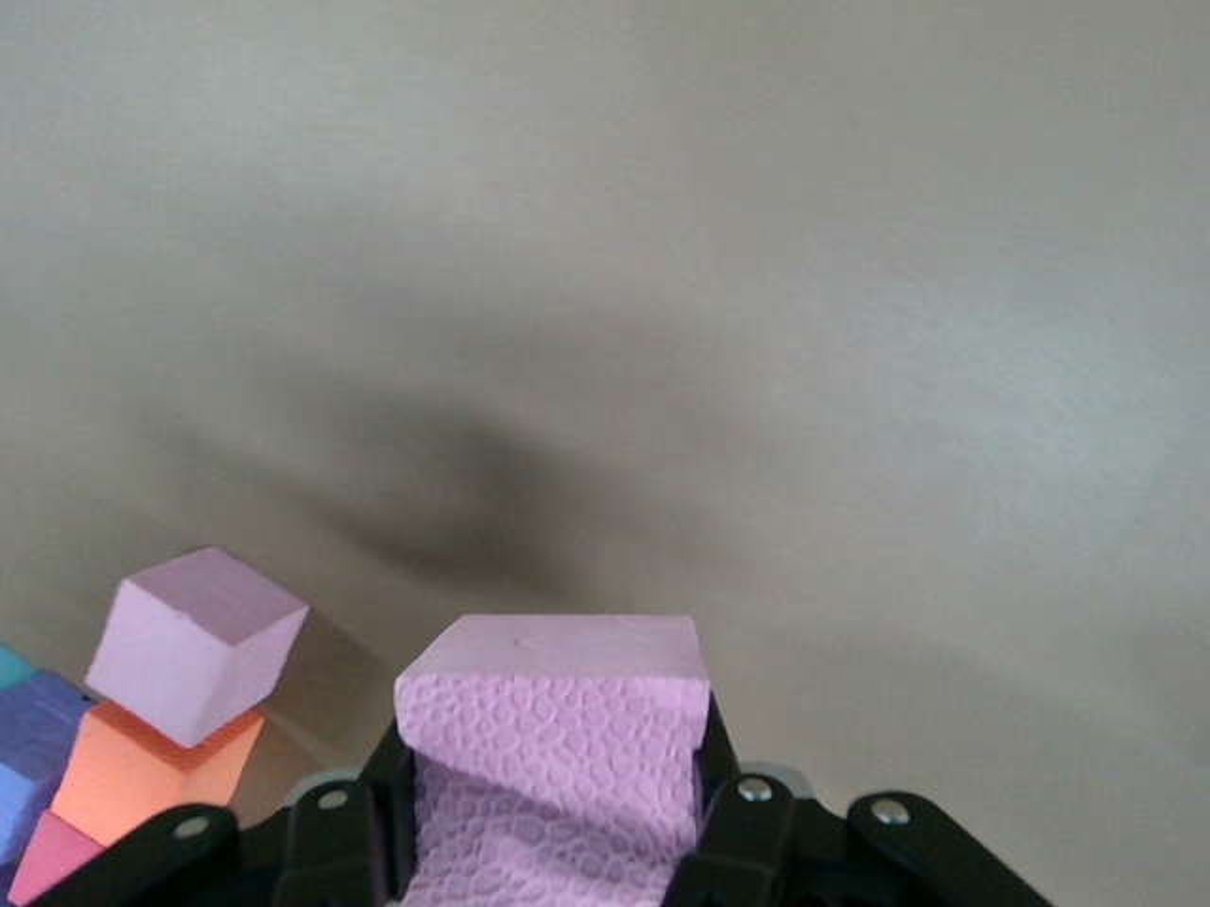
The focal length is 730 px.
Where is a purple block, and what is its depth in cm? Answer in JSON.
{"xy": [199, 632], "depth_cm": 31.8}
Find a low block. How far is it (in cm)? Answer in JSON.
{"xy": [44, 709], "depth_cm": 39.4}
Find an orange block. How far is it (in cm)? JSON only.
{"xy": [127, 773], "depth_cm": 34.0}
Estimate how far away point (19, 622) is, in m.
0.419
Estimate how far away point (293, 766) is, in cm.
39.7
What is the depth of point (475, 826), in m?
0.131
